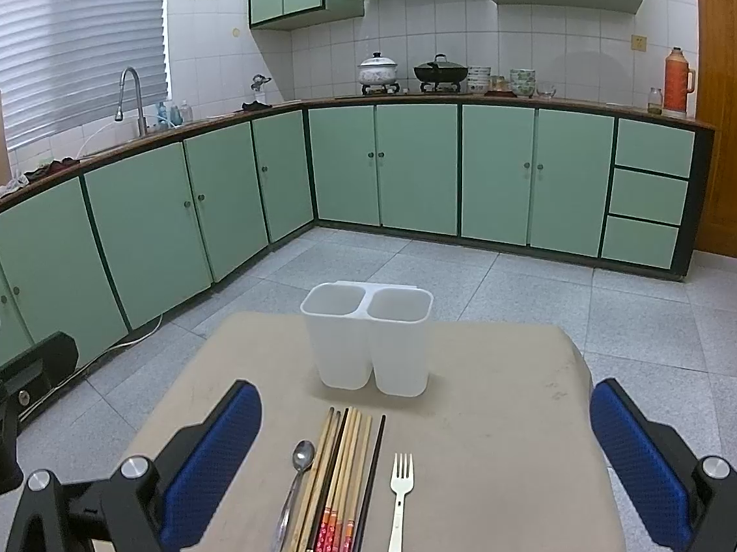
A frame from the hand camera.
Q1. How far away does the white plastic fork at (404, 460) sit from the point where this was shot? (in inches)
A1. around 16.0 in

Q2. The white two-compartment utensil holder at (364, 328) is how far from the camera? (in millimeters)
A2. around 449 mm

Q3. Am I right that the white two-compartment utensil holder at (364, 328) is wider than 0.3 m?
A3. no

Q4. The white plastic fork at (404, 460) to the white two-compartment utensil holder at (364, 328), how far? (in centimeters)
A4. around 15.6 cm

